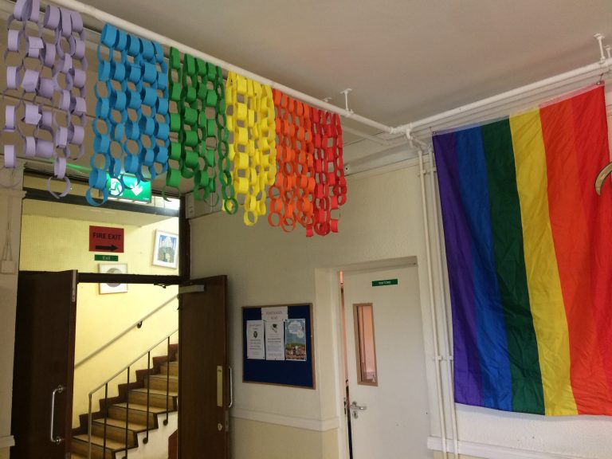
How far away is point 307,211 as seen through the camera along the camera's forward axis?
255cm

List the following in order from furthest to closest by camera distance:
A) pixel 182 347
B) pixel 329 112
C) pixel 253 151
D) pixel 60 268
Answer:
1. pixel 182 347
2. pixel 60 268
3. pixel 329 112
4. pixel 253 151

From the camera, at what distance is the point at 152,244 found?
191 inches

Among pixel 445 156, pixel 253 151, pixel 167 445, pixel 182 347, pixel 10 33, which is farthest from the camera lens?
pixel 167 445

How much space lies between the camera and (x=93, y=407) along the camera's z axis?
6121mm

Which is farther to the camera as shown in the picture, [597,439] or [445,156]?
[445,156]

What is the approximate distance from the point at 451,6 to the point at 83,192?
11.2 ft

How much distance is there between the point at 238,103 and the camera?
7.34 feet

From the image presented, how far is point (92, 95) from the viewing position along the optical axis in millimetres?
2932

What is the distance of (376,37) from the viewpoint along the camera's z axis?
7.85ft

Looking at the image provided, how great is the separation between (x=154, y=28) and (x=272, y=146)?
0.75 meters

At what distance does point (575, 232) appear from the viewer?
8.78 ft

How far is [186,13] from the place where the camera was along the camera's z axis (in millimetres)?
2143

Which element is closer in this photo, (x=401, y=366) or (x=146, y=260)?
(x=401, y=366)

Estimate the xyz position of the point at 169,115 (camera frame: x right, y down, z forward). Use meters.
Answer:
(-0.56, -0.47, 2.02)

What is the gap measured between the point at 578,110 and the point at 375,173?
138 cm

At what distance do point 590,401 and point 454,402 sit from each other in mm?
776

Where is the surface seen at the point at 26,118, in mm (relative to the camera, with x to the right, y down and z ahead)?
(-895, -356, 1584)

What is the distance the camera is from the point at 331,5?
6.97ft

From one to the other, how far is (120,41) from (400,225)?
7.32 ft

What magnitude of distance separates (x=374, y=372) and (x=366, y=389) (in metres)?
0.15

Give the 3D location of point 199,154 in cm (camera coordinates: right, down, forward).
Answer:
(-45, -32, 209)

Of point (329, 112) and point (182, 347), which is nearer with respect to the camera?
point (329, 112)
